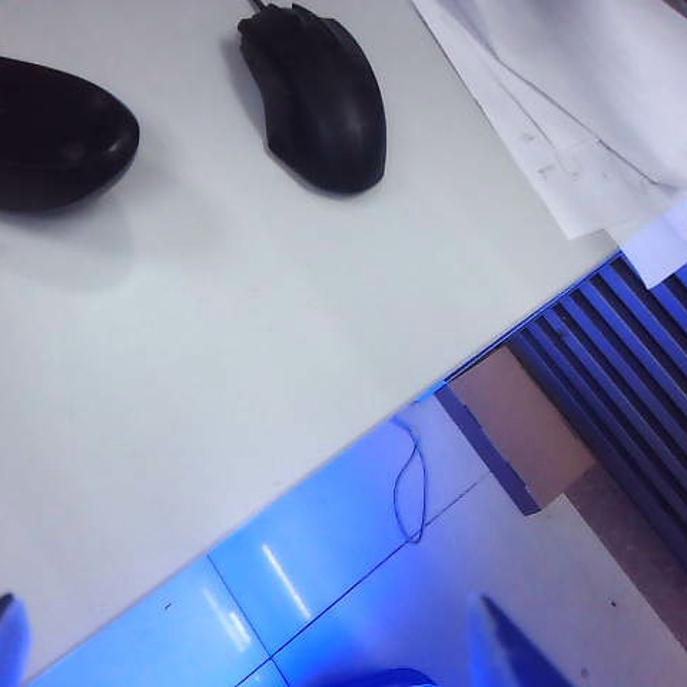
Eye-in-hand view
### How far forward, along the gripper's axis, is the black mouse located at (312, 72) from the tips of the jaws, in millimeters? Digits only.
285

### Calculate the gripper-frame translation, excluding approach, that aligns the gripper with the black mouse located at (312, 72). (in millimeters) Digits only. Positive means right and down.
9, -41

